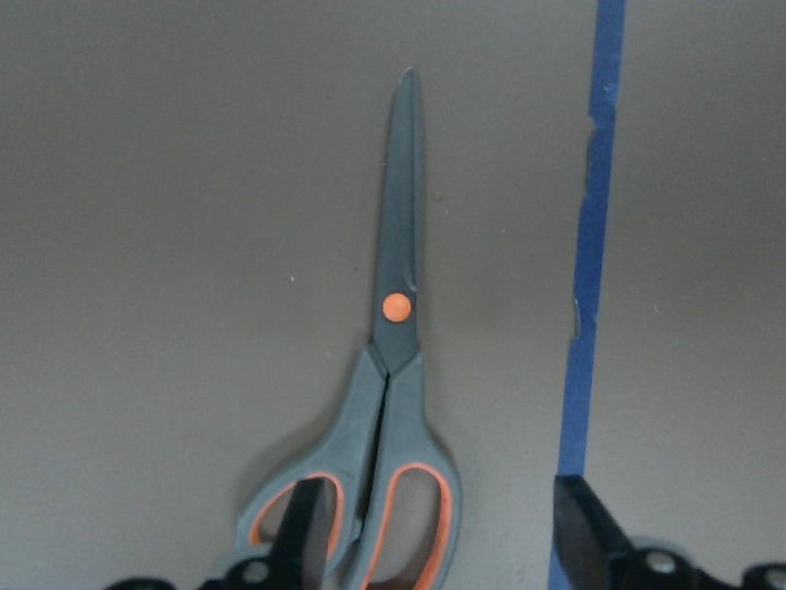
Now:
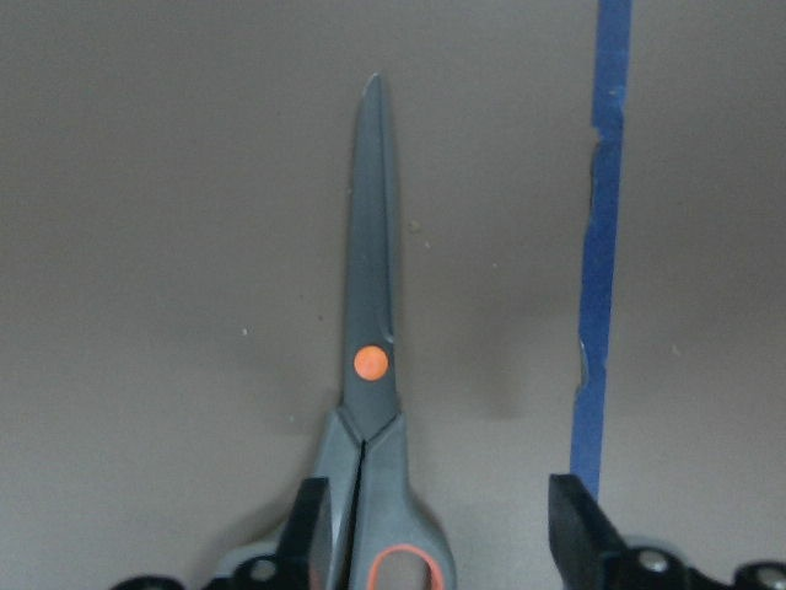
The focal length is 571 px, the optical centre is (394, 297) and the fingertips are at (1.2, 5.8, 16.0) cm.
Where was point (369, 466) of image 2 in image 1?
[392, 394]
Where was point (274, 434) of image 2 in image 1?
[312, 366]
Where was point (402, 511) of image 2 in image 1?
[418, 435]
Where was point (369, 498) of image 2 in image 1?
[390, 422]
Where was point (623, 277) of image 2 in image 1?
[612, 244]
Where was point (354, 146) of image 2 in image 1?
[389, 127]
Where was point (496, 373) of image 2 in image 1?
[502, 321]
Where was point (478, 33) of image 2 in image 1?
[495, 37]
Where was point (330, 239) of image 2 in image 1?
[367, 203]
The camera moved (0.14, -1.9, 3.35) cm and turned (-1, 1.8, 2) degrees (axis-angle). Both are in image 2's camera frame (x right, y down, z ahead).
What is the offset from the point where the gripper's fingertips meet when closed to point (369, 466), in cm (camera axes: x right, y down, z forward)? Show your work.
Match in image 1: (392, 394)
Lens distortion: small
With the camera's turn undone = (392, 394) rotated by (1, -1.8, -2) degrees = (377, 384)
Parallax in y = 384 - 466 = -82 px
Pixels from centre = 384 - 297 = 87 px
Depth = (focal length * move down - pixels from centre * move ahead) / parallax = (571 * (-1.9) - 87 * 3.35) / (-82) = (-1084.9 - 291.45) / (-82) = -1376.35 / (-82) = 16.8 cm
Right of the camera = (x - centre x) * depth / focal length = (369 - 394) * 16.8 / 571 = -0.7 cm
Down from the camera = (y - centre y) * depth / focal length = (466 - 297) * 16.8 / 571 = 5.0 cm
From the fingertips = (right, down, depth) - fingertips = (-0.7, 5.0, 16.8) - (1.2, 5.8, 16.0) = (-1.9, -0.8, 0.8) cm
Between the fingers? maybe
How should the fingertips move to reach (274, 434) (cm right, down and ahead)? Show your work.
Match in image 1: (312, 366)
Lens distortion: small
With the camera's turn undone = (312, 366) rotated by (1, -1.8, -2) degrees = (296, 359)
Parallax in y = 359 - 434 = -75 px
Pixels from centre = 359 - 297 = 62 px
Depth = (focal length * move down - pixels from centre * move ahead) / parallax = (571 * (-1.9) - 62 * 3.35) / (-75) = (-1084.9 - 207.7) / (-75) = -1292.6 / (-75) = 17.2 cm
Right of the camera = (x - centre x) * depth / focal length = (274 - 394) * 17.2 / 571 = -3.6 cm
Down from the camera = (y - centre y) * depth / focal length = (434 - 297) * 17.2 / 571 = 4.1 cm
From the fingertips = (right, down, depth) - fingertips = (-3.6, 4.1, 17.2) - (1.2, 5.8, 16.0) = (-4.8, -1.7, 1.2) cm
Between the fingers? maybe
